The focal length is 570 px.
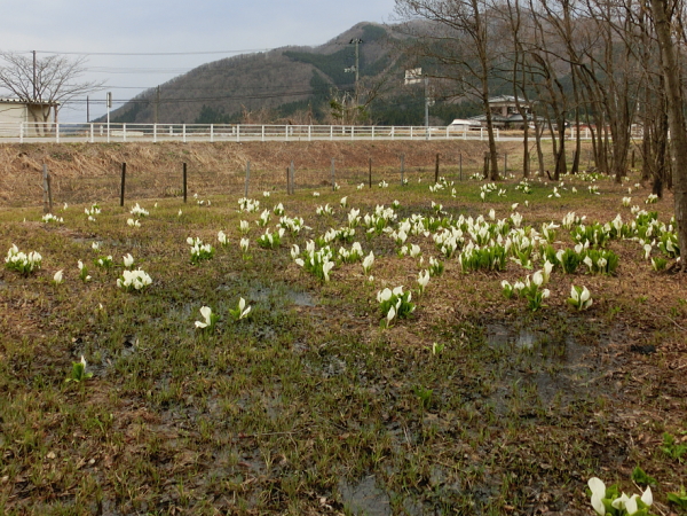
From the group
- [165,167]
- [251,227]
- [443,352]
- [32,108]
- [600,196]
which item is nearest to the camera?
[443,352]

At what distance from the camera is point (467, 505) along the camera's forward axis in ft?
9.46

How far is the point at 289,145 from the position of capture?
1527 inches

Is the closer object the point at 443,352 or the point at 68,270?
the point at 443,352

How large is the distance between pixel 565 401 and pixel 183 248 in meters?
7.07

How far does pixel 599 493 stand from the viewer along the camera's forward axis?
8.61 feet

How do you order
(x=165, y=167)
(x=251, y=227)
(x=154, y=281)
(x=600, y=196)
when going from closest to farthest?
(x=154, y=281)
(x=251, y=227)
(x=600, y=196)
(x=165, y=167)

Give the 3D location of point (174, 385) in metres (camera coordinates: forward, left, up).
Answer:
(4.25, 1.25, -0.95)

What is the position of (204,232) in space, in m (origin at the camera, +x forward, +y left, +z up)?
(11.16, 2.71, 0.50)

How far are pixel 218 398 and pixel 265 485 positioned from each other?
117cm

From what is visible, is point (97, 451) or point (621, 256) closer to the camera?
point (97, 451)

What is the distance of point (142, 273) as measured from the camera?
6762 mm

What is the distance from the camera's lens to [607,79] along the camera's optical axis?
22484 millimetres

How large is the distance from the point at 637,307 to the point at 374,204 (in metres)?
10.1

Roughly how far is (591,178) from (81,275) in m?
21.6

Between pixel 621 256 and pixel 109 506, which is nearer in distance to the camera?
pixel 109 506

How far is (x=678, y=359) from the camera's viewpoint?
4582 mm

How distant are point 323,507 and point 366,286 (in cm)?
421

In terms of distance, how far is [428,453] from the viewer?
11.0ft

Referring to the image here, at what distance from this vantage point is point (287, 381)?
4.37m

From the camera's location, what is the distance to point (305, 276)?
7695 millimetres

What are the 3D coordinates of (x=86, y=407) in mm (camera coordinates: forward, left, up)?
(3885, 1741, -1012)

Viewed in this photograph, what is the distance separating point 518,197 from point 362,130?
105ft
